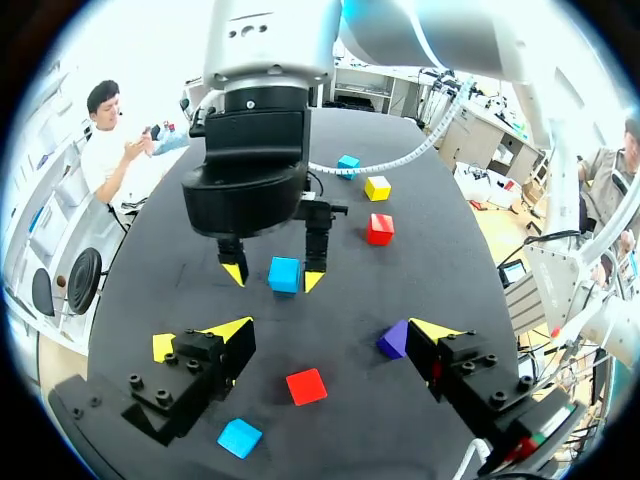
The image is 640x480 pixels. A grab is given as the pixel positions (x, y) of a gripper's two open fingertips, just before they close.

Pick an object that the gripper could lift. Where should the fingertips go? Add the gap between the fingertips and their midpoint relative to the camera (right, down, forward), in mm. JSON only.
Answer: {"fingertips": [[355, 183], [396, 203]], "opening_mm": 79, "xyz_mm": [77, -87, 343]}

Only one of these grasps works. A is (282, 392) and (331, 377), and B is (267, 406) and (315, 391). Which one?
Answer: A

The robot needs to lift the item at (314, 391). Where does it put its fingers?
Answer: [[282, 392], [331, 377]]

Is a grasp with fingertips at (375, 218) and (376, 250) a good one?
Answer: Yes

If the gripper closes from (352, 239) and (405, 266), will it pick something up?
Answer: No

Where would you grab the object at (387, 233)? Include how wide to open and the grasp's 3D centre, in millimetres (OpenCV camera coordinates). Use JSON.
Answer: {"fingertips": [[359, 231], [395, 235]], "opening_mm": 52, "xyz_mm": [68, -16, 292]}

